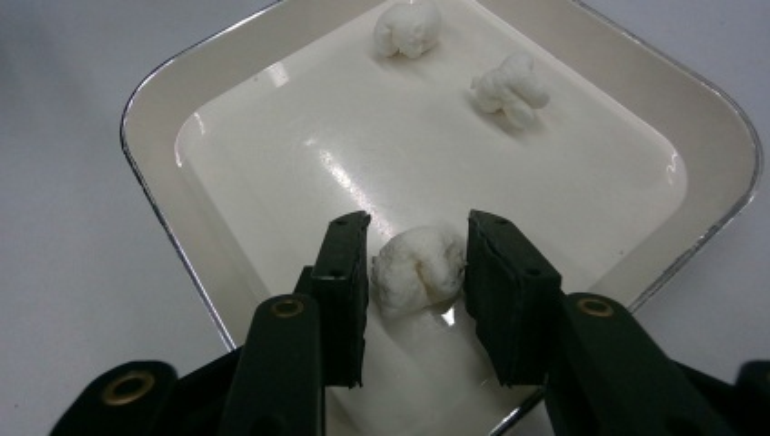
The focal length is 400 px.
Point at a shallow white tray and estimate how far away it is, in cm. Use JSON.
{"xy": [289, 131], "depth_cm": 14.0}
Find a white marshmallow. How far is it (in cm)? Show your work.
Location: (407, 26)
Edges: (375, 29), (438, 29)
Size in the image = 438 - 375 = 63 px
Physical size ≈ 2.3 cm
Depth = focal length * physical size / size in the image = 400 * 2.3 / 63 = 14.6 cm
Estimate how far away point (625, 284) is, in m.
0.099
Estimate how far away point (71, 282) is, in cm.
12.3
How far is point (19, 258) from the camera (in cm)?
12.8
